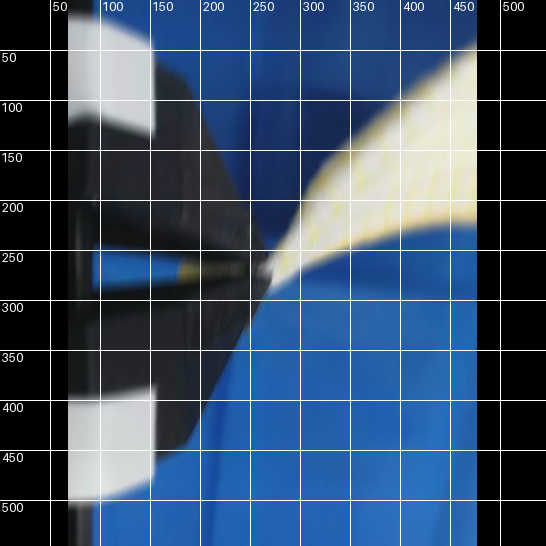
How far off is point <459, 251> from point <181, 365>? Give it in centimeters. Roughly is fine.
26 cm.

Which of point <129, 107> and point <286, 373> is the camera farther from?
Point <286, 373>.

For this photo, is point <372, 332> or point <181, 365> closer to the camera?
Point <181, 365>.

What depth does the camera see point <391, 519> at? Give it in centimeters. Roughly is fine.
35 cm.

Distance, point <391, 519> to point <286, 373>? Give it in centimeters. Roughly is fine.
12 cm.

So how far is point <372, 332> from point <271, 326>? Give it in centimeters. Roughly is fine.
6 cm.

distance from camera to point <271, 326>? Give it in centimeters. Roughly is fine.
32 cm.

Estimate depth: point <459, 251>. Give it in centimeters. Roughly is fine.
32 cm.

